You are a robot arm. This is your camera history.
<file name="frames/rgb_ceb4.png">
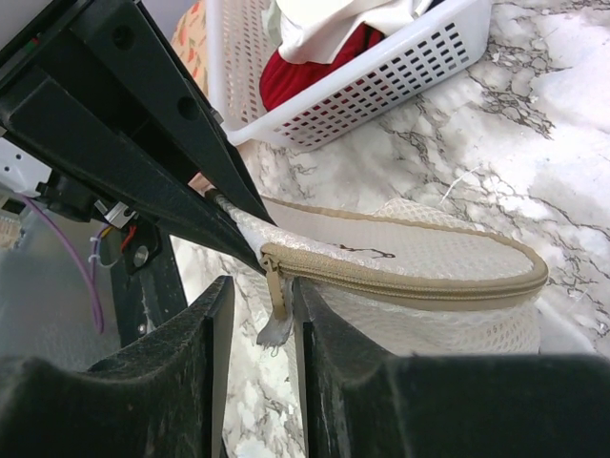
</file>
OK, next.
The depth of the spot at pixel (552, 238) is 28.8 cm.
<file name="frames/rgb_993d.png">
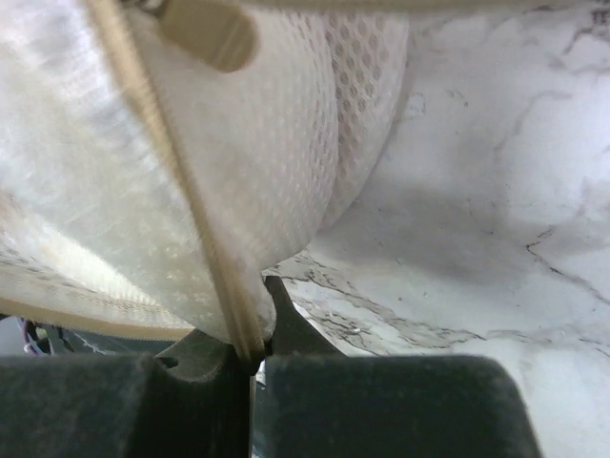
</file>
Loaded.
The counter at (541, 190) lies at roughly 12.9 cm from the camera.
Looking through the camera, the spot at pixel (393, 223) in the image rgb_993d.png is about 16.2 cm away.
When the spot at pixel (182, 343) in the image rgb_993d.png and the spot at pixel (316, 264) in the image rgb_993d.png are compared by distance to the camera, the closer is the spot at pixel (182, 343) in the image rgb_993d.png.
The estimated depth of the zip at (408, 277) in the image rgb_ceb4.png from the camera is 13.8 cm.
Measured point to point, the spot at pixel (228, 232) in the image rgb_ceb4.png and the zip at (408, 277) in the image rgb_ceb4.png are 7.3 cm apart.
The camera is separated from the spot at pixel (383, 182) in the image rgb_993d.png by 15.8 cm.
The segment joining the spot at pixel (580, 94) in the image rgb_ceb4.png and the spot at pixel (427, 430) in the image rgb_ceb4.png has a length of 35.3 cm.
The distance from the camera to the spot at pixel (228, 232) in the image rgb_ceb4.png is 16.7 cm.
